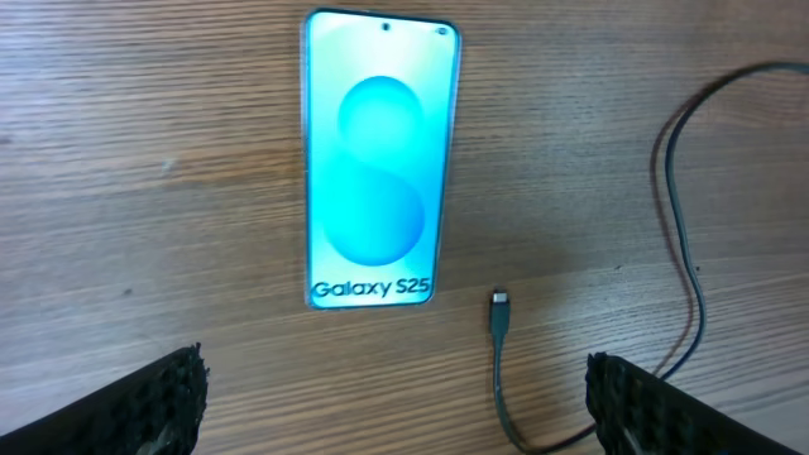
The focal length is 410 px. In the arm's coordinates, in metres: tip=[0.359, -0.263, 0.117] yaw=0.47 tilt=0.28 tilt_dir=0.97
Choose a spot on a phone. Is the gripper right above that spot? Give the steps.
Phone: pixel (381, 67)
Where the gripper would land: (345, 221)
Gap right in the picture: about 0.018 m
Gap up in the picture: about 0.073 m
Picture right, in the arm's axes = (cos(yaw), sin(yaw)) = (cos(0.47), sin(0.47)) = (0.892, 0.453)
Picture up, in the arm's axes = (-sin(yaw), cos(yaw)) = (-0.453, 0.892)
Move = gap right * picture right + gap up * picture up = 0.018 * (0.892, 0.453) + 0.073 * (-0.453, 0.892) = (-0.017, 0.073) m
New position = tip + move = (0.359, -0.263) + (-0.017, 0.073) = (0.342, -0.190) m
Distance to move = sqrt((-0.017)^2 + 0.073^2) = 0.075 m
Lined up (within 0.02 m)? 0.075 >= 0.02, so no
